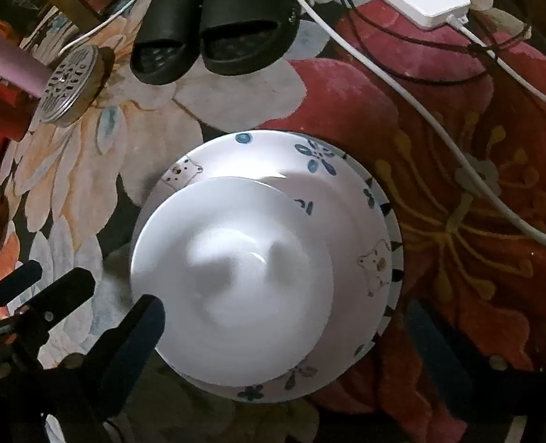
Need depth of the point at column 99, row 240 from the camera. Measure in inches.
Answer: 11.4
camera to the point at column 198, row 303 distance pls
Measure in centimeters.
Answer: 16.4
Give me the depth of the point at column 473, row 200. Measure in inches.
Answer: 8.0
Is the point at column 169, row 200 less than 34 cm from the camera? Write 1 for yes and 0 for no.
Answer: 1
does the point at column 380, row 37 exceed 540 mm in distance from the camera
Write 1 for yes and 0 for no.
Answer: 0
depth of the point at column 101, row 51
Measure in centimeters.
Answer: 35.6
